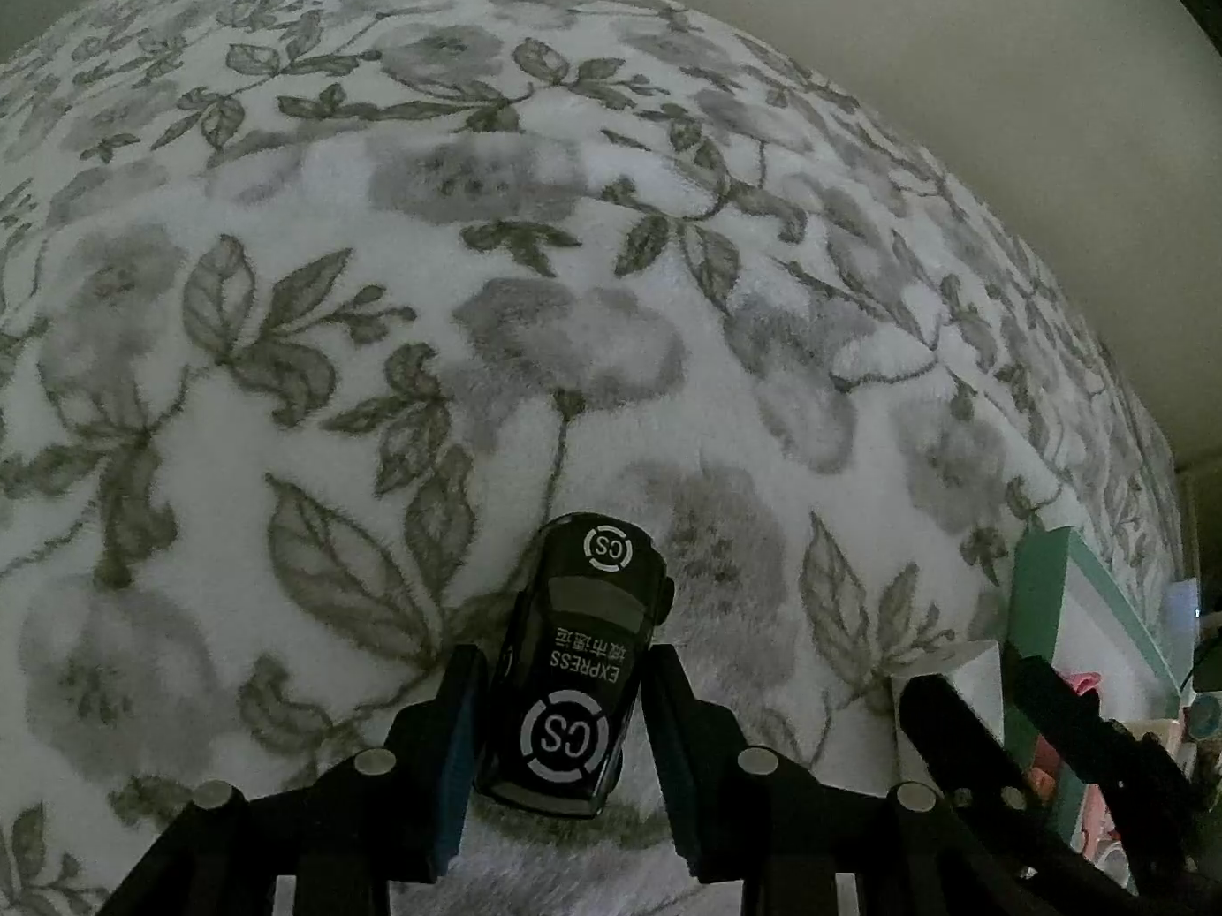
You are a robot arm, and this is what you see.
Of the black toy car and the white charger block at column 970, row 666, the one nearer the lens is the black toy car.
The black toy car is roughly 30 mm across.
The picture puts the floral bedspread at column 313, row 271 at a depth of 140 mm.
